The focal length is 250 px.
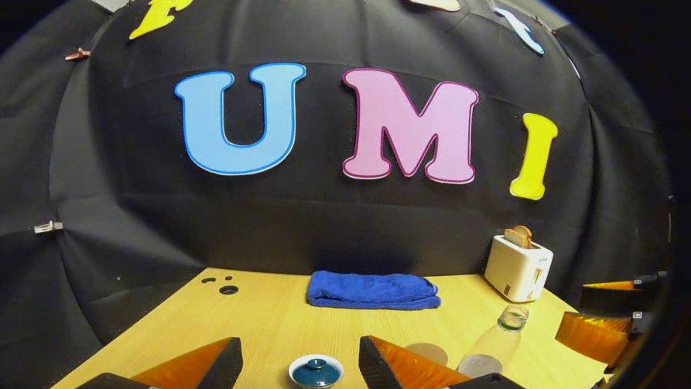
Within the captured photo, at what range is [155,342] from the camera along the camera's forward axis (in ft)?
0.990

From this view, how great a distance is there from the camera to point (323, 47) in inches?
20.95

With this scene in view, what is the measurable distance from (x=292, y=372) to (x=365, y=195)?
49.0cm

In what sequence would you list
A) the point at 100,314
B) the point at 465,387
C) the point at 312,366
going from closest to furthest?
the point at 465,387 < the point at 312,366 < the point at 100,314

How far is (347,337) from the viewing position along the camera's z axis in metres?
0.443

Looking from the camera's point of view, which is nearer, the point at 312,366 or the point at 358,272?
the point at 312,366

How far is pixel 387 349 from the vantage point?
116mm

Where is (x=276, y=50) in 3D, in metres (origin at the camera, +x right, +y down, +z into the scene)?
(-0.149, -0.426, 0.524)

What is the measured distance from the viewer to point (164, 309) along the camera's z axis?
0.442m

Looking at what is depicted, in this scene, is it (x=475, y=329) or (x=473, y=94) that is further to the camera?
(x=473, y=94)

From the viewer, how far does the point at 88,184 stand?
0.466 metres

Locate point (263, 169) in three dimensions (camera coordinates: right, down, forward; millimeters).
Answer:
(-199, -73, 596)

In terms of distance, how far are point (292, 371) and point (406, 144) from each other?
59.3cm

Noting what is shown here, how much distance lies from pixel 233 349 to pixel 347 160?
0.548m

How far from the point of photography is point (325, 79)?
55.6cm

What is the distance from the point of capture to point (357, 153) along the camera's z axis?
61.0 cm

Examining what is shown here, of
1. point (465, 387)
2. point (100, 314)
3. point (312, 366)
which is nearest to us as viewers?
point (465, 387)

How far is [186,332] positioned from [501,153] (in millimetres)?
954

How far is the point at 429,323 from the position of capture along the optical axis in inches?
19.34

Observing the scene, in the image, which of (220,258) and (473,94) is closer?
(473,94)

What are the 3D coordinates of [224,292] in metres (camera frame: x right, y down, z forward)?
(-0.341, 0.313, 0.602)

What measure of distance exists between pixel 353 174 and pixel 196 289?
58.2cm

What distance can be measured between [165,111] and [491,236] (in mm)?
1050
